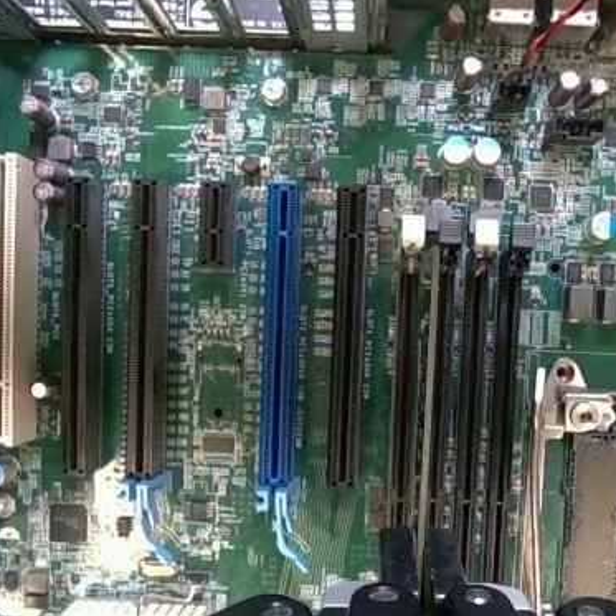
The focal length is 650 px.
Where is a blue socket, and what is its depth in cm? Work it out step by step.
Pixel: (278, 342)
Opposite edges: (275, 489), (284, 182)
Size in pixels = sqrt((284 - 275)^2 + (489 - 182)^2) = 307 px
Physical size ≈ 9.0 cm
Depth = focal length * physical size / size in pixels = 650 * 9.0 / 307 = 19.1 cm
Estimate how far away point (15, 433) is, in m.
0.189
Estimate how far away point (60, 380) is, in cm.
19.7
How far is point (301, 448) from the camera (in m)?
0.203
